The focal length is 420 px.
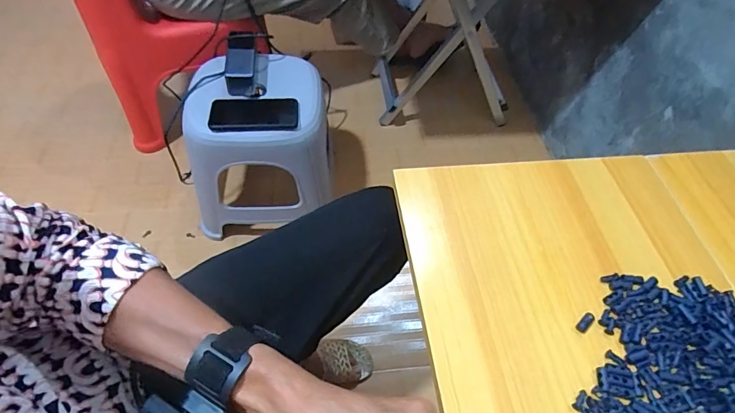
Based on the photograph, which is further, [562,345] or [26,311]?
[562,345]

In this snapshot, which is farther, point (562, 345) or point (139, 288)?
point (562, 345)

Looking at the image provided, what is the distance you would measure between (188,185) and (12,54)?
922 mm

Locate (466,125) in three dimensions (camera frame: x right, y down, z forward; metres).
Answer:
(0.303, -0.245, 1.273)

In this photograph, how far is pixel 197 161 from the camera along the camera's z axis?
78.6 centimetres

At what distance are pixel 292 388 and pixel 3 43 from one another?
5.745ft

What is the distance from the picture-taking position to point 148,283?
0.298m

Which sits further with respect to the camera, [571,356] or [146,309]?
[571,356]

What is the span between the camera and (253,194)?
3.562 feet

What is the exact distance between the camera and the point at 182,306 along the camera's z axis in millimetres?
294

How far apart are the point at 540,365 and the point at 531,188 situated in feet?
0.606

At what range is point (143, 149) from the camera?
1086 mm

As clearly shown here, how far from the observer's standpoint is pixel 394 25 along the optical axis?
119.7cm

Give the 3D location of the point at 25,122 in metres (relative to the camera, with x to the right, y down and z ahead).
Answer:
(-0.984, -0.241, 1.202)

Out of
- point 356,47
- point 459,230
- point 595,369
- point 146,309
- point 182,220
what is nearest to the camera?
point 146,309

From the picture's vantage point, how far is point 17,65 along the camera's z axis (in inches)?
52.63

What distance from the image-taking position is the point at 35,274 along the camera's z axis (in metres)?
0.279

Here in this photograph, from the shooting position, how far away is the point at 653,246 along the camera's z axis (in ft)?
1.357

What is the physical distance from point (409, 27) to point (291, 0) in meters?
0.400

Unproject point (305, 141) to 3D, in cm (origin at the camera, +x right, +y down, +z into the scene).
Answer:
(-11.1, -11.7, 75.4)

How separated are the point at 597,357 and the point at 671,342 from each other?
0.067 metres

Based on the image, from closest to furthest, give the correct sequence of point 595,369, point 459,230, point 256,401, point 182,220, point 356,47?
1. point 256,401
2. point 595,369
3. point 459,230
4. point 182,220
5. point 356,47

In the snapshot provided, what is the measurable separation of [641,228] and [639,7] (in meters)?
0.798
